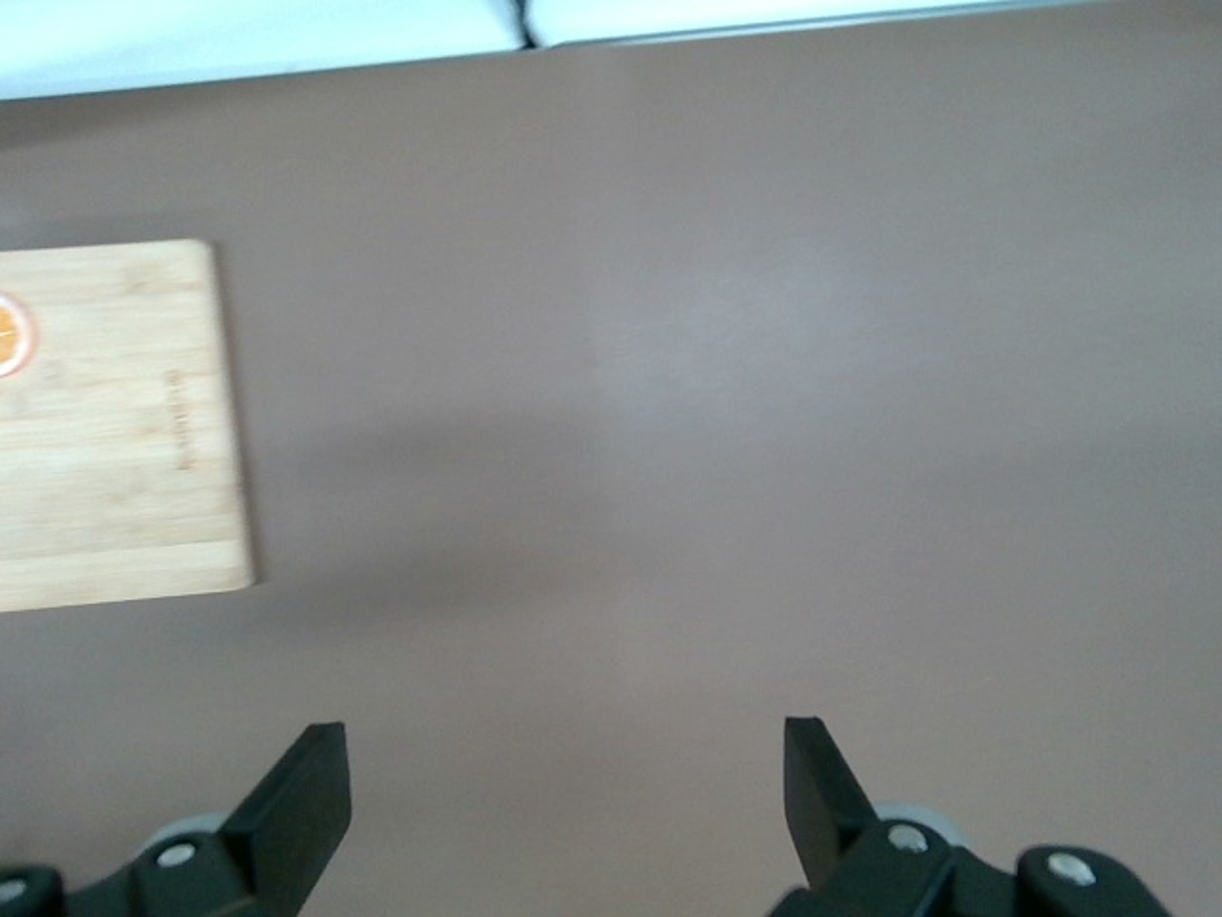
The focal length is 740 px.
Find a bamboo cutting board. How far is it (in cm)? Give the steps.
Location: (121, 482)
Edge pixels: (101, 247), (126, 598)
Size in pixels = sqrt((126 - 101)**2 + (598 - 247)**2) = 352 px
Real size ~ 24.0 cm
Depth = focal length * real size / size in pixels = 740 * 24.0 / 352 = 50.5 cm
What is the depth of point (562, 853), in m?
0.555
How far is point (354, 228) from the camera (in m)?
0.507
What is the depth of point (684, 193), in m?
0.515
